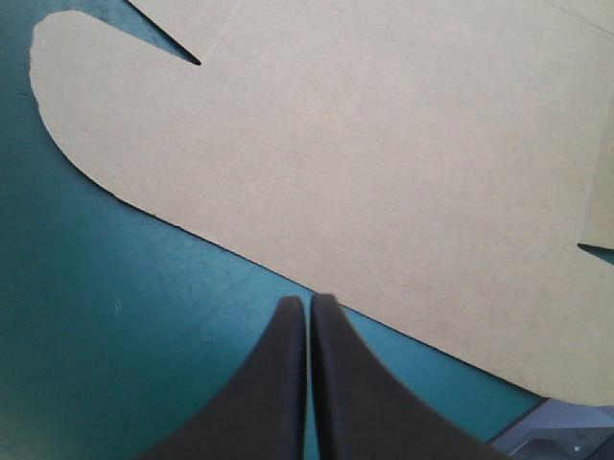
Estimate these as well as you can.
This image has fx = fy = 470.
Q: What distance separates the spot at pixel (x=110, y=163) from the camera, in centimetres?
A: 27.9 cm
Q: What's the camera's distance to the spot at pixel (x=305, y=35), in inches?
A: 12.9 in
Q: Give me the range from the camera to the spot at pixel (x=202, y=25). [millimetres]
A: 315 mm
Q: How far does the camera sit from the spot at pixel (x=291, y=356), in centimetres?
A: 8.7 cm
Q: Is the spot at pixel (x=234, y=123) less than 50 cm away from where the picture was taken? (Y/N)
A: Y
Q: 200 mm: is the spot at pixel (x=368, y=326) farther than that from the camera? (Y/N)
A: Y
